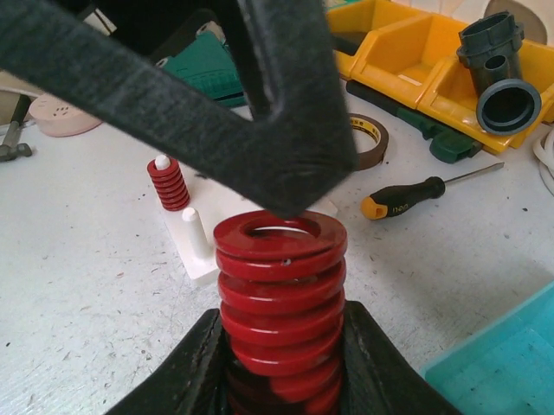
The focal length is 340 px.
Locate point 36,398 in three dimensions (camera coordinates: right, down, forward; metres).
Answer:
(-0.173, 0.140, 0.242)

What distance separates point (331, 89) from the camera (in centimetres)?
6.3

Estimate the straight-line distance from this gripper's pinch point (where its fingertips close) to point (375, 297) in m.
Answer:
0.22

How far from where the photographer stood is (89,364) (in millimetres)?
257

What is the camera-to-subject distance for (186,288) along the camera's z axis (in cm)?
30.0

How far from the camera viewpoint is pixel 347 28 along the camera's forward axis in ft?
1.91

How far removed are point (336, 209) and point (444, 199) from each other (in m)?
0.12

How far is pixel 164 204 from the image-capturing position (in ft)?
1.13

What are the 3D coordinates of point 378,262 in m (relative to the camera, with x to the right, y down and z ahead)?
(0.098, 0.053, 0.315)

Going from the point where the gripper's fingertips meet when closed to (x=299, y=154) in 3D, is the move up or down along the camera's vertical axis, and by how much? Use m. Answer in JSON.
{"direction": "up", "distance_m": 0.043}

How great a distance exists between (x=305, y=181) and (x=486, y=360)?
265 mm

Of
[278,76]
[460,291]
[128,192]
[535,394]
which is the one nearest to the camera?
[278,76]

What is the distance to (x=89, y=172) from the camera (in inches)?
16.25

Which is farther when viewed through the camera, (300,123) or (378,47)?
(378,47)

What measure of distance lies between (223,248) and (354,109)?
0.47m

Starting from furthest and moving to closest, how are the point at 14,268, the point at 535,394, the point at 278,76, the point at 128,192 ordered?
the point at 128,192 → the point at 14,268 → the point at 535,394 → the point at 278,76

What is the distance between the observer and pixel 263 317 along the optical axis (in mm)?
74

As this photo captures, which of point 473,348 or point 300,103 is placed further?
point 473,348

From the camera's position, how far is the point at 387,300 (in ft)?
0.95

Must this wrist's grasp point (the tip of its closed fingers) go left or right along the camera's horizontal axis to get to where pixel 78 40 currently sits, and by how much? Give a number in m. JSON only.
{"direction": "left", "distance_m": 0.033}

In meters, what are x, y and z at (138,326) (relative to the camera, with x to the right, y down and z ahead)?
(-0.112, 0.100, 0.277)

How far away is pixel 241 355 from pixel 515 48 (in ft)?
1.49

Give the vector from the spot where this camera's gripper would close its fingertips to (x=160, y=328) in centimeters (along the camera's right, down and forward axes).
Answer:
(-9.5, 6.8, 18.0)

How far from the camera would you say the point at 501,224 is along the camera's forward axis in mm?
340

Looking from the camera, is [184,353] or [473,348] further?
[473,348]

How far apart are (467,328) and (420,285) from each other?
0.155 ft

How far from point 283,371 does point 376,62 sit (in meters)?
0.53
